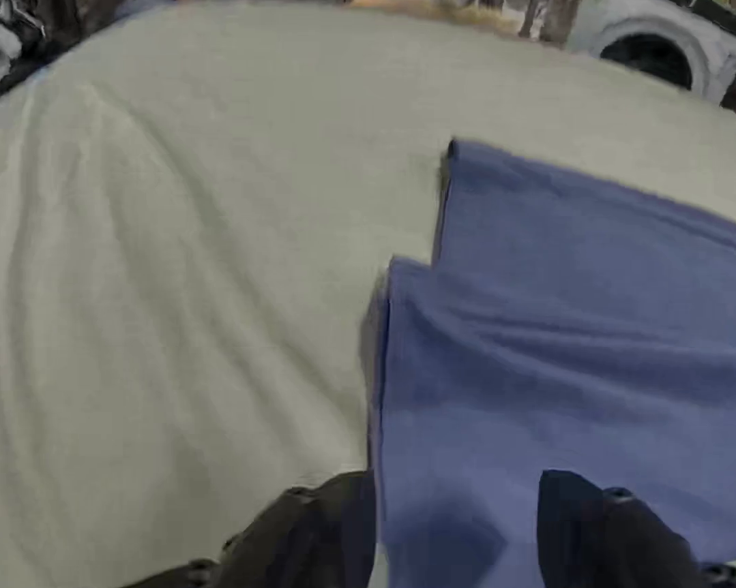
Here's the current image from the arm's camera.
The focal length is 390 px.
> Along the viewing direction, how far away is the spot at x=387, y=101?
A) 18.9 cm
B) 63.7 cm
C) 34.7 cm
C)
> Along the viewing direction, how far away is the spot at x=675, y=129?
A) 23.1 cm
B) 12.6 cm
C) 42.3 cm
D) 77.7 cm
C)
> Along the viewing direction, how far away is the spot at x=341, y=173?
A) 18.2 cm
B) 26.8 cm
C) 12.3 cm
B)
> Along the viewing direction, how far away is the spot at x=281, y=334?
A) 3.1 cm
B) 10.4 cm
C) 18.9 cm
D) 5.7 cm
C)
